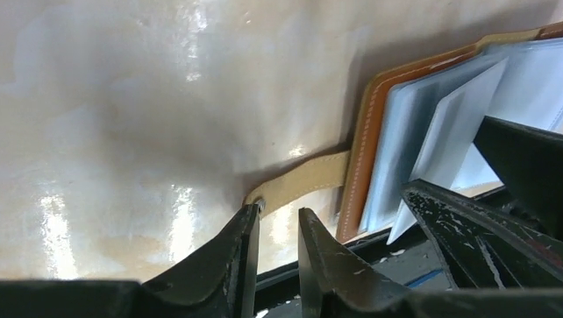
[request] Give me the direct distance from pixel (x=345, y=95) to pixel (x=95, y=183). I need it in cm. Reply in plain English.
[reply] They're about 10.0 centimeters apart.
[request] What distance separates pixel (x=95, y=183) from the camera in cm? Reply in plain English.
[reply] Approximately 11.7 centimeters.
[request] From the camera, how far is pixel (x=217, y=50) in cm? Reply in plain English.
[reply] I'd estimate 11.5 centimeters.
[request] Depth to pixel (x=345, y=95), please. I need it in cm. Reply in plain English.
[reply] About 15.8 centimeters.
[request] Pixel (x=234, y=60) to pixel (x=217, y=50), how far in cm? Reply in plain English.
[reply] Somewhere around 0.7 centimeters.
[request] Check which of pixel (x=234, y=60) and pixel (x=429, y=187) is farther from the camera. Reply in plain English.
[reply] It would be pixel (x=429, y=187).
